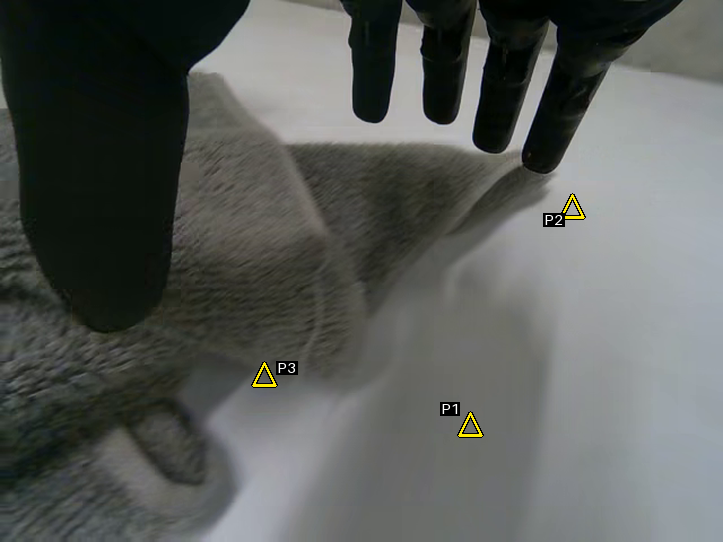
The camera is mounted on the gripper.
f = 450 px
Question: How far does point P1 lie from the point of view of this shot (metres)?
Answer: Somewhere near 0.223 meters.

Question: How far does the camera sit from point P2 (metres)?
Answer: Close to 0.326 meters.

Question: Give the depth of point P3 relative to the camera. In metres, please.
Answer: Its depth is about 0.235 meters.

